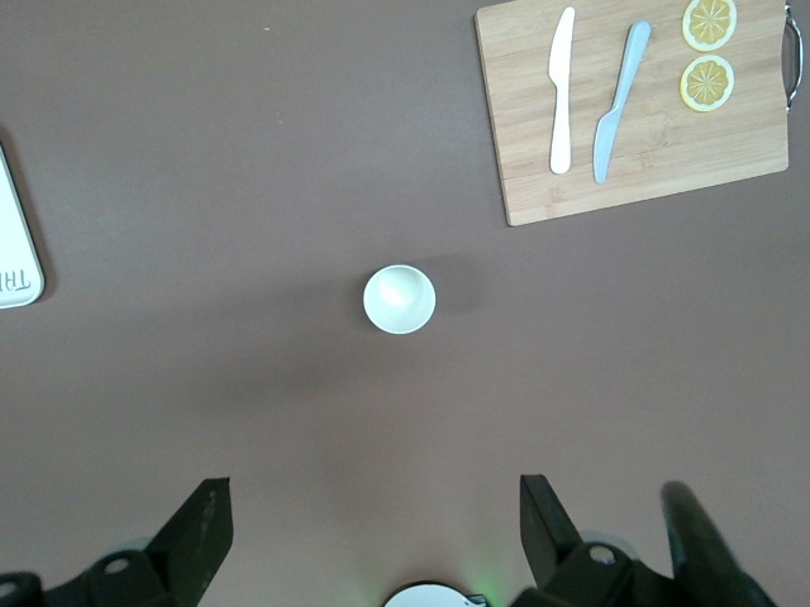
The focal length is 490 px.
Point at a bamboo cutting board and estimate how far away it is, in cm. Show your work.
Location: (639, 157)
Opposite edges: (489, 117), (781, 70)
Size in pixels = √((781 - 489)² + (117 - 70)²) = 296 px
Physical size ≈ 33.8 cm
Depth = focal length × physical size / size in pixels = 490 × 33.8 / 296 = 56.0 cm
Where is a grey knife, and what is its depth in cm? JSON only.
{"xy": [619, 103], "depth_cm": 55.3}
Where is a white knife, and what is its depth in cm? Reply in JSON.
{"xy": [560, 89], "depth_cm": 54.9}
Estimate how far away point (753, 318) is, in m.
0.623
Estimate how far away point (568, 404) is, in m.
0.647
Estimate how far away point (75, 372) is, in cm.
62.9
